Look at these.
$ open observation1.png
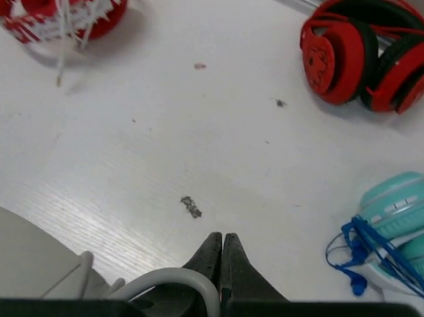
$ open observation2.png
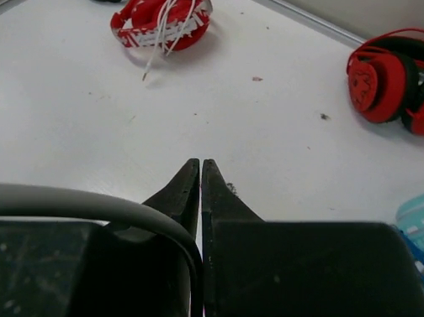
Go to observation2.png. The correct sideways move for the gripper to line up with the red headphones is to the right.
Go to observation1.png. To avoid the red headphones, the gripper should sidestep right.
